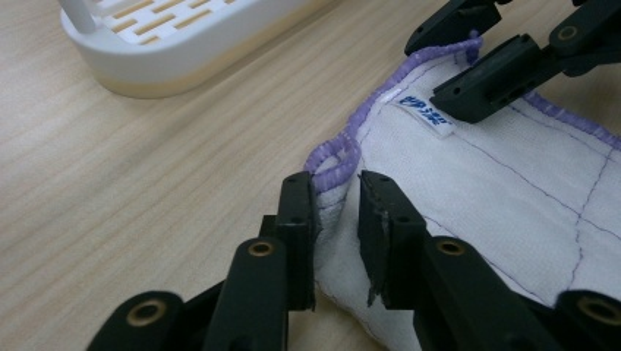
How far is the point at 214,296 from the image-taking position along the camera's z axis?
0.06m

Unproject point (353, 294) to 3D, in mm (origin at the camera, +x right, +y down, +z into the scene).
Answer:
(12, 32, 86)

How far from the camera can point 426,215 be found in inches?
3.97

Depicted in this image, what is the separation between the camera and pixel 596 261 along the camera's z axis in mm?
97

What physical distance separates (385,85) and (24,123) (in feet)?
0.52

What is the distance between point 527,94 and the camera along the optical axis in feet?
0.48

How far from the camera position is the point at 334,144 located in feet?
0.38

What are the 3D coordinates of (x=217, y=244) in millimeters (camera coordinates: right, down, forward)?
(-33, 24, 112)

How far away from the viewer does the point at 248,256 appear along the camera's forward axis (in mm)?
63

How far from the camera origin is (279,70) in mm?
159

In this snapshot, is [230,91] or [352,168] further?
[230,91]

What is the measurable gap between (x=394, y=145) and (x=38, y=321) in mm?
128

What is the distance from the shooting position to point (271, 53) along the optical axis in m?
0.17

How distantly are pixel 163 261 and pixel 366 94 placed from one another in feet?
0.37

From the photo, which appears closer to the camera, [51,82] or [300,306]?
[300,306]

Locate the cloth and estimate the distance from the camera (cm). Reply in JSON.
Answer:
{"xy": [497, 190], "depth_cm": 10.7}

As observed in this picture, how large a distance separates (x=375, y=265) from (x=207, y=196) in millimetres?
71

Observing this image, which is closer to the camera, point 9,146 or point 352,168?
point 352,168
